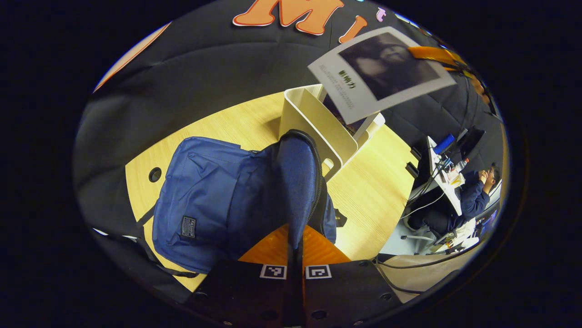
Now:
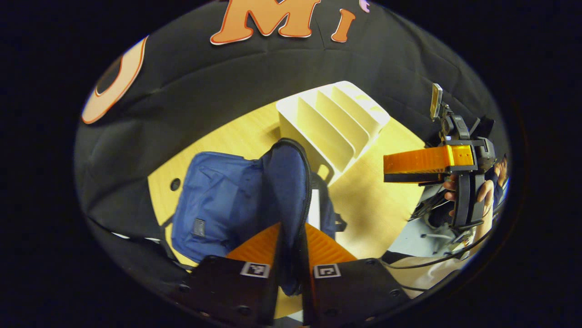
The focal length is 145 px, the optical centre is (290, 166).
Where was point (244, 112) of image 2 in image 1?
[239, 101]
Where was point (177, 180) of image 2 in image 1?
[157, 170]
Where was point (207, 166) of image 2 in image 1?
[198, 153]
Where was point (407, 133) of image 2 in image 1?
[395, 137]
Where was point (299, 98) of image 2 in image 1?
[304, 90]
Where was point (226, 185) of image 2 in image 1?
[221, 177]
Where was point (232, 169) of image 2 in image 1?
[227, 159]
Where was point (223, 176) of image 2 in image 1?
[217, 166]
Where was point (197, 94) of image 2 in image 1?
[197, 73]
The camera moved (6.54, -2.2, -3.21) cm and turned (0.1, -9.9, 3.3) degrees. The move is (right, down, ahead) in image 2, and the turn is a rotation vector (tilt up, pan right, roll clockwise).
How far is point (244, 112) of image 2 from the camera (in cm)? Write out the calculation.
Same point in image 1: (239, 101)
Lens distortion: too large to triangulate
Depth ≈ 57.4 cm
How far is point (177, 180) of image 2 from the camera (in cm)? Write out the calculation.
Same point in image 1: (157, 170)
Lens distortion: too large to triangulate
Depth ≈ 42.2 cm
